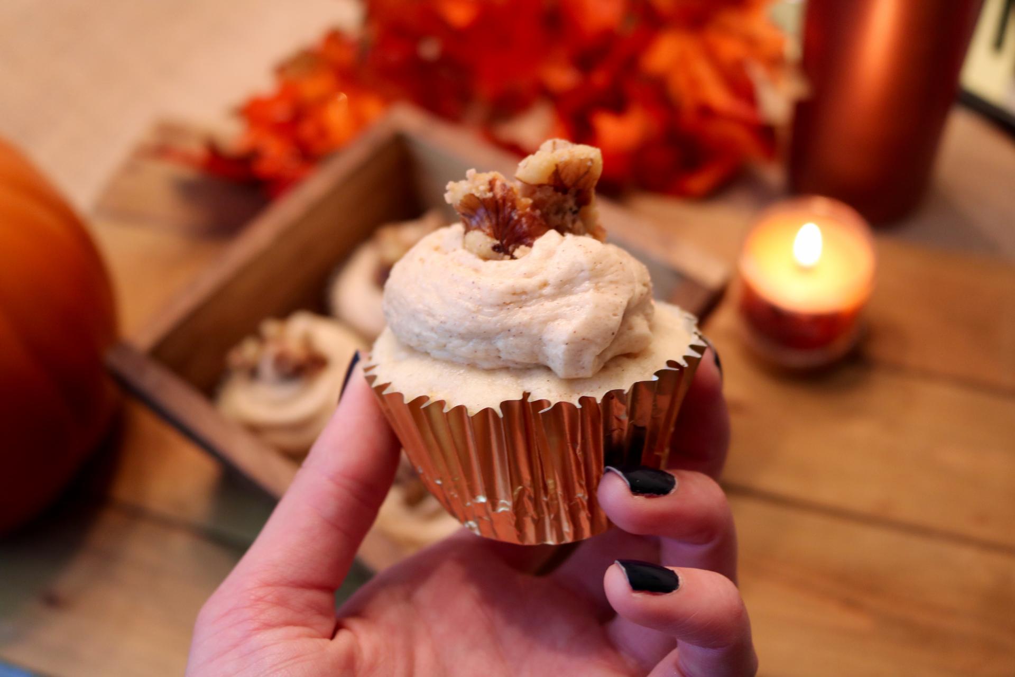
Figure out the length of the walnut piece on frosting seen at <530, 200>. Use a full sentence.
The maximum extent of the walnut piece on frosting seen at <530, 200> is roughly 31 mm.

Jaw opening for the copper votive candle holder? Use a full sentence.
Width-wise, the copper votive candle holder comes in at 60 mm.

how long is the thing, the cream frosting swirl seen at <520, 302>
Use a full sentence.
The physical length of the cream frosting swirl seen at <520, 302> comes to roughly 55 mm.

